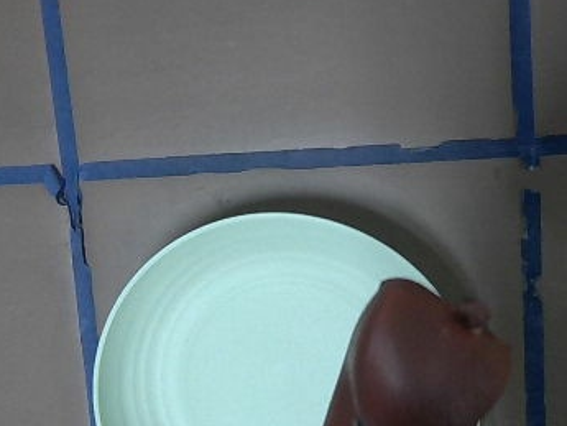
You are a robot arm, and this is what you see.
(1) What's the depth to the surface at (480,290)?
Solution: Looks like 389 mm.
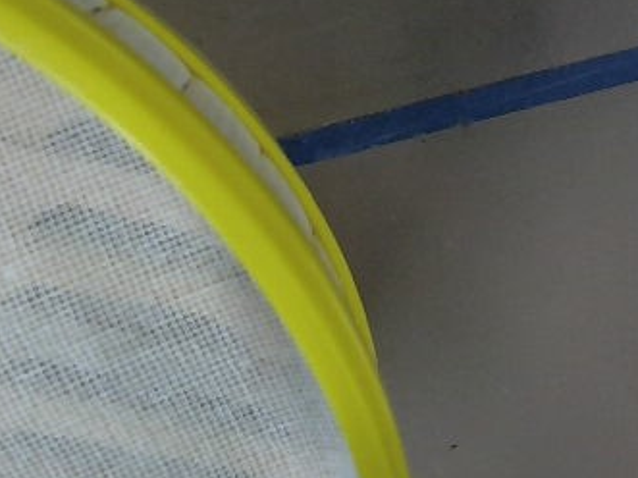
(2) What's the depth to the surface at (328,58)?
Solution: Looks like 261 mm.
